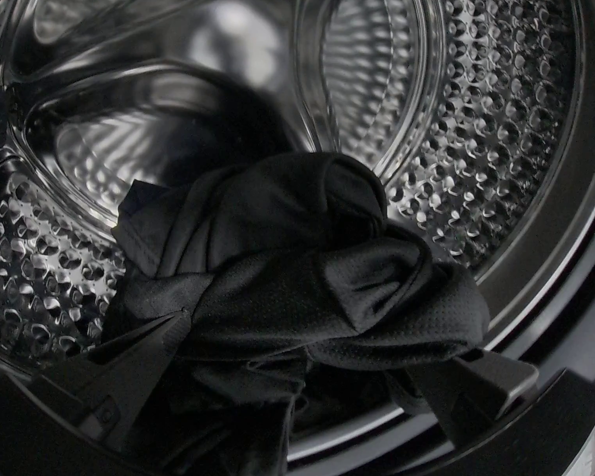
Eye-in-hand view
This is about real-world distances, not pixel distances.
Going straight from point (398, 161) to point (425, 67) covers one hundred forty millimetres.
From the viewpoint of this photo, point (425, 67) is one hundred ninety-two millimetres away.
From where the picture was taken, point (195, 64) is about one hundred fifteen millimetres away.
